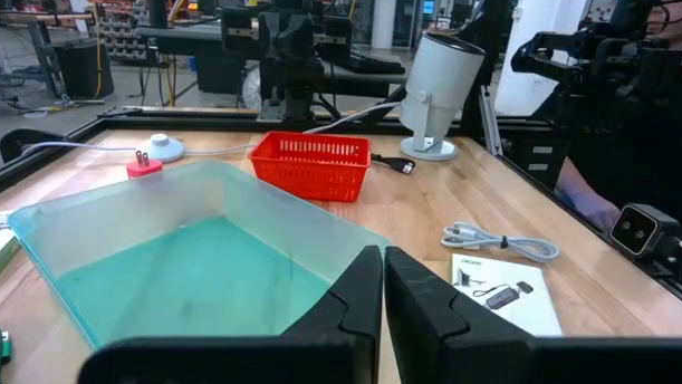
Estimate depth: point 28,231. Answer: Close to 30 cm.
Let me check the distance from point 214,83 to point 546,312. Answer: Close to 325 cm.
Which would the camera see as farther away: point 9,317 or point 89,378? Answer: Point 9,317 is more distant.
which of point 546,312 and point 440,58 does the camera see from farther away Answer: Looks like point 440,58.
